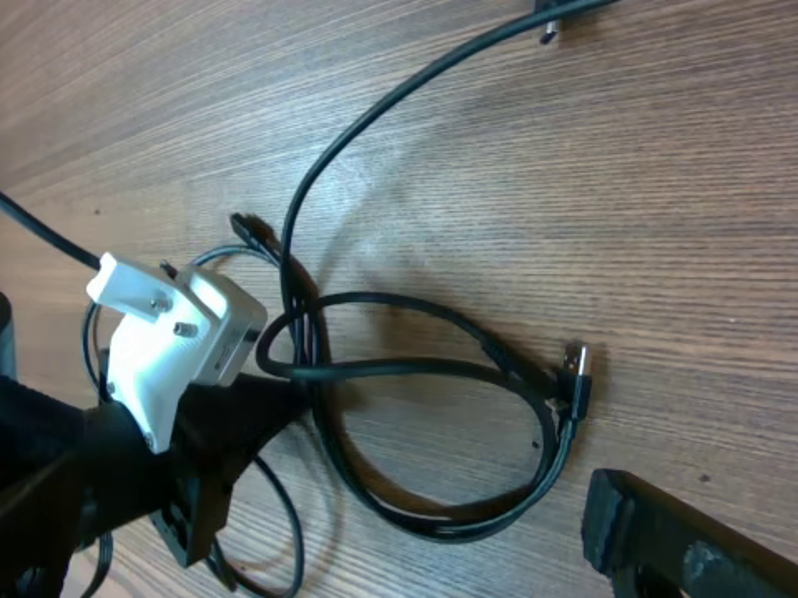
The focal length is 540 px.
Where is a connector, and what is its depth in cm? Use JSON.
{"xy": [576, 371], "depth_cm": 22.9}
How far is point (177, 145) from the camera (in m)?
0.383
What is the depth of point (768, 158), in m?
0.189
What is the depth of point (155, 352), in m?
0.221
